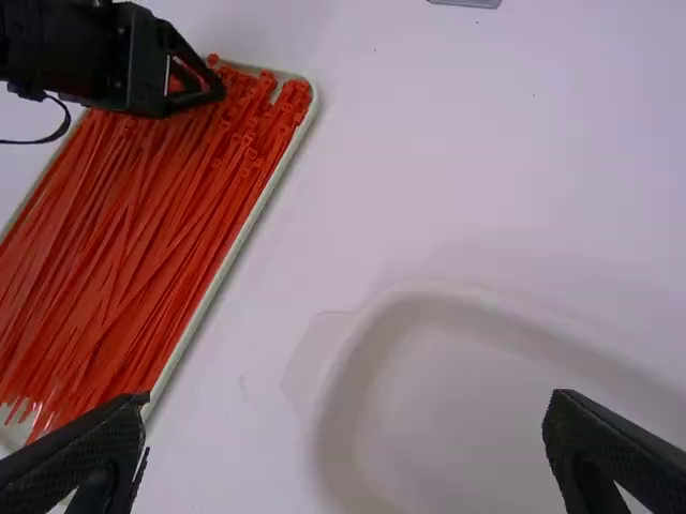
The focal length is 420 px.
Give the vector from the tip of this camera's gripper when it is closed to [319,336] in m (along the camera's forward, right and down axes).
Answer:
(0.147, -0.015, 0.008)

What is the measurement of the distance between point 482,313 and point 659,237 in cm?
11.6

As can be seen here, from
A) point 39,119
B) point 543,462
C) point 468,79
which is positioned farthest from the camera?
point 39,119

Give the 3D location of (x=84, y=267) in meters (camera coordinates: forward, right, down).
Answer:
(0.362, -0.226, 0.005)

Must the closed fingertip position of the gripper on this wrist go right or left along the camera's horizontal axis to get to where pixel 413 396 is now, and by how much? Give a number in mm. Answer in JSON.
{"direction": "right", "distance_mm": 41}

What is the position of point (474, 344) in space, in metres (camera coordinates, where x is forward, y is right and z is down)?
(0.251, 0.078, 0.049)

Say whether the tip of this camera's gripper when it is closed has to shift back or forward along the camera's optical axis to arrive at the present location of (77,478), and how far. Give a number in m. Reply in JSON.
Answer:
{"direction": "back", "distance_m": 0.022}

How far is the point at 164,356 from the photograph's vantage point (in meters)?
0.31

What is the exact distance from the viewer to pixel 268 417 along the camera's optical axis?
0.28 m

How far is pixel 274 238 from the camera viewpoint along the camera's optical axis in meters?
0.33

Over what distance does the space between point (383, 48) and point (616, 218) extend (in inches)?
9.07

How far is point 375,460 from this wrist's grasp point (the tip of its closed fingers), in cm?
17.2

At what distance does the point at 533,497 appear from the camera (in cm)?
21.6

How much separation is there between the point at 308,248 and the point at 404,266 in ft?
0.24

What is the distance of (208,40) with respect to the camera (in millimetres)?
434

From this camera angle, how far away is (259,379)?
29.0 centimetres

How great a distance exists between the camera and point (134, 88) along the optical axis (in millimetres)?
268

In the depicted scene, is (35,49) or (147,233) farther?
(147,233)

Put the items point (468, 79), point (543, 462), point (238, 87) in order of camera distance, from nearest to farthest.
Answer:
1. point (543, 462)
2. point (468, 79)
3. point (238, 87)

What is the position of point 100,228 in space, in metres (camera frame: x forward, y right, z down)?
(0.369, -0.216, -0.030)

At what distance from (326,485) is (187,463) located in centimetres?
12.1

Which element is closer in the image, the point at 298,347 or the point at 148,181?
the point at 298,347

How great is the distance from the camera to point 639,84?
0.28 m

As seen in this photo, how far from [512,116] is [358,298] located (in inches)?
6.72

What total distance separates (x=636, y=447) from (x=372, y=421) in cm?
20.1

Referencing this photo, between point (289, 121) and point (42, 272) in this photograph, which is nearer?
point (289, 121)

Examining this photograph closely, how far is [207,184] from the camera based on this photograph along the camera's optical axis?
0.34m
